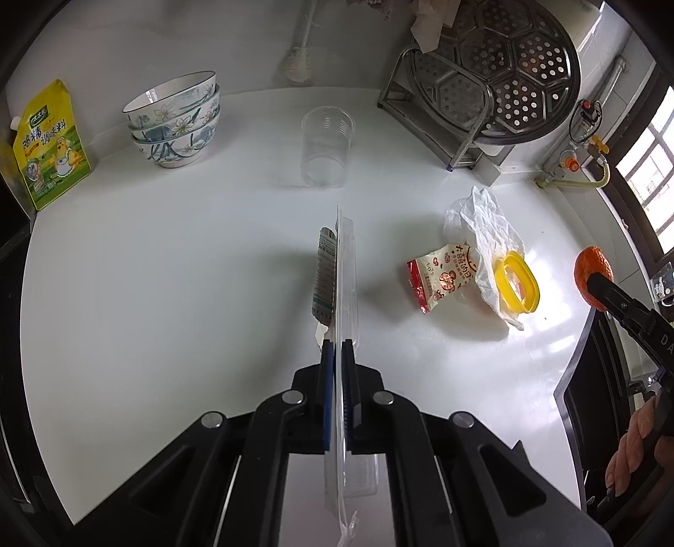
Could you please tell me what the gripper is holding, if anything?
A clear, thin plastic item
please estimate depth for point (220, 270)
212 mm.
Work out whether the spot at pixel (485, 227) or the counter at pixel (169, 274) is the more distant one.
The spot at pixel (485, 227).
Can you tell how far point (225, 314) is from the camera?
196 mm.
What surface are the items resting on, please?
A white countertop
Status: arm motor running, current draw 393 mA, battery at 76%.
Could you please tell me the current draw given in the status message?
393 mA
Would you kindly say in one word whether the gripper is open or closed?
Closed
